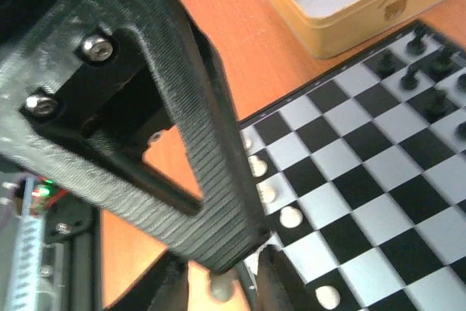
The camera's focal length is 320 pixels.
Q: Alignment to the cream-white pawn @ (328, 296), two components please: lateral and vertical. (in cm)
A: right by 7.6 cm, down by 13.0 cm
Q: If the gripper moves 8 cm in the direction it points, is it still short of the white pawn @ (260, 170), or not?
A: yes
Q: Determine whether the gripper is lined up with the white pawn @ (260, 170) to a tolerance of 4 cm.
A: no
Q: How far should I advance the hand so its fingertips are level with the cream-white pawn @ (328, 296), in cm?
A: 8.6 cm
